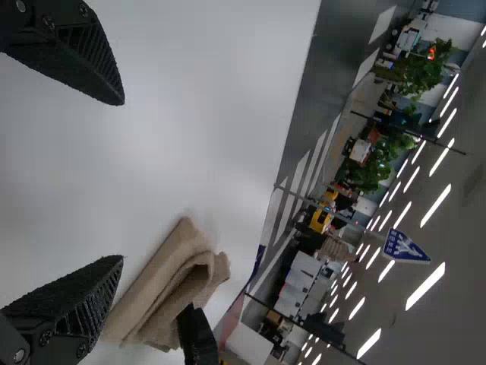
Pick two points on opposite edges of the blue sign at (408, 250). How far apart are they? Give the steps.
Actual size ≈ 50.3 cm
Edge pixels: (385, 241), (429, 258)
Size in pixels = √((429 - 385)² + (258 - 241)²) = 47 px
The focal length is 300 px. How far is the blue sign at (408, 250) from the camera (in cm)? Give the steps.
Depth = focal length · actual size / size in pixels = 300 · 50.3 / 47 = 321.1 cm
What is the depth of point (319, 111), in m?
4.553
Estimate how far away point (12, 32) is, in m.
0.102
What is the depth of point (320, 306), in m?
9.598
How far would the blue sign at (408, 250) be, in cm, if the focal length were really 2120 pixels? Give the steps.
Depth = focal length · actual size / size in pixels = 2120 · 50.3 / 47 = 2268.9 cm
